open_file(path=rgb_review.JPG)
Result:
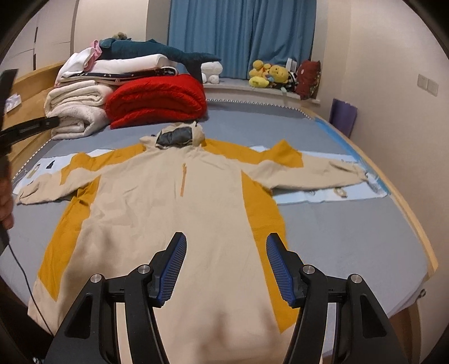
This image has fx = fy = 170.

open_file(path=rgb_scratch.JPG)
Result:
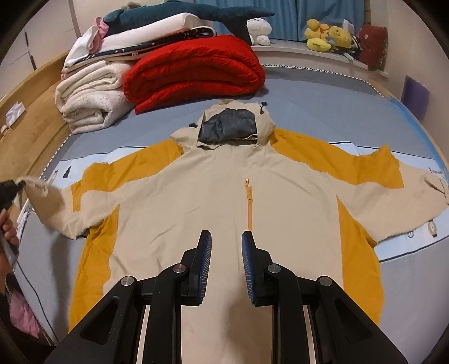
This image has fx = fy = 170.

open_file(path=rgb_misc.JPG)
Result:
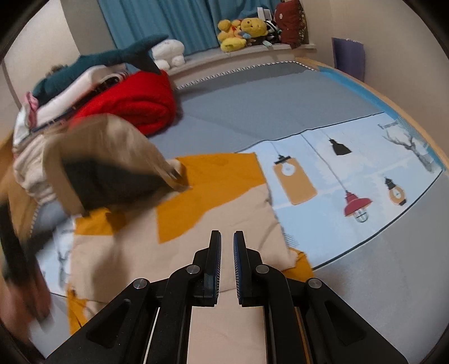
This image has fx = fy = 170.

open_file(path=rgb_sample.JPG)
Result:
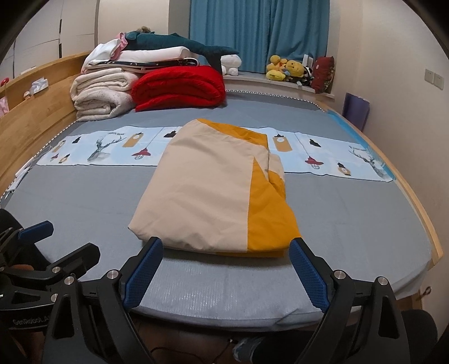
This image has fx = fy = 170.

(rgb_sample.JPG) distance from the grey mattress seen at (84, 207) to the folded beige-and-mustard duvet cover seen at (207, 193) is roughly 36.2 cm
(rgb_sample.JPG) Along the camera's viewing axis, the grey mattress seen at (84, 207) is 36.0 cm out.
